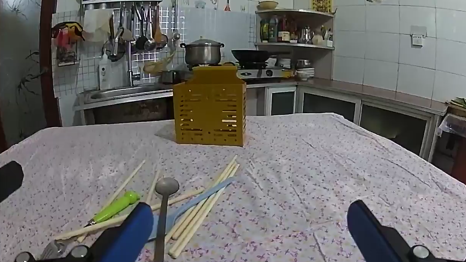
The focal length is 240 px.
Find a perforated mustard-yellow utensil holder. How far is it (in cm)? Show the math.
Position in the image: (211, 102)
Edge pixels: (173, 104), (245, 105)
Apparent size = sqrt((245 - 173)^2 + (105 - 104)^2) = 72 px
Physical size: about 15.6 cm
Depth = focal length * physical size / apparent size = 240 * 15.6 / 72 = 52.0 cm
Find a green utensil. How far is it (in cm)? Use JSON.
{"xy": [130, 196], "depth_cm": 28.5}
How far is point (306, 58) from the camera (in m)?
2.323
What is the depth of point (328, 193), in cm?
31.9
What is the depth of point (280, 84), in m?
1.672
